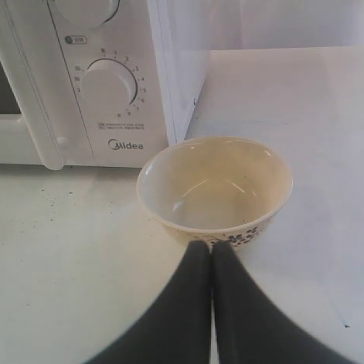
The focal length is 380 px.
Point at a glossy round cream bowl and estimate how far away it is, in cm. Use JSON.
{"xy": [214, 188], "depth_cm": 37.5}
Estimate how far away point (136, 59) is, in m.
0.324
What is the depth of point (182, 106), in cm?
43.3
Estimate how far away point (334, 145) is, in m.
0.448
